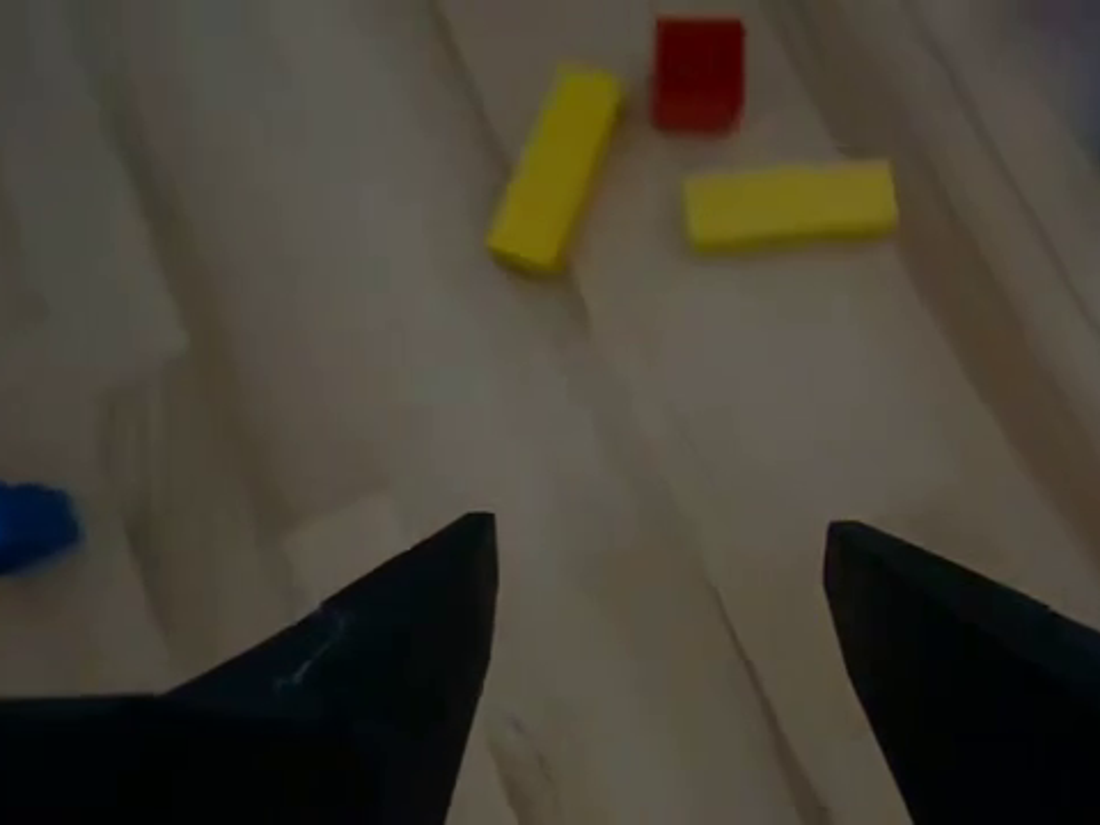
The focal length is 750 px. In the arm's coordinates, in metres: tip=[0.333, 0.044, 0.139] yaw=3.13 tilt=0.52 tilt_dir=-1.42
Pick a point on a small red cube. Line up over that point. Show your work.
Small red cube: pixel (697, 72)
Going straight down, the gripper lands at: (675, 534)
Error right in the image: about 0.010 m
Error up in the image: about 0.159 m
Image right, in the arm's axes = (cos(yaw), sin(yaw)) = (cos(3.13), sin(3.13)) = (-1.000, 0.012)
Image up, in the arm's axes = (-sin(yaw), cos(yaw)) = (-0.012, -1.000)
Move = error right * image right + error up * image up = 0.010 * (-1.000, 0.012) + 0.159 * (-0.012, -1.000) = (-0.012, -0.159) m
New position = tip + move = (0.333, 0.044) + (-0.012, -0.159) = (0.321, -0.115) m
Distance to move = sqrt((-0.012)^2 + (-0.159)^2) = 0.159 m
Already lined up (within 0.02 m)? 0.159 >= 0.02, so no
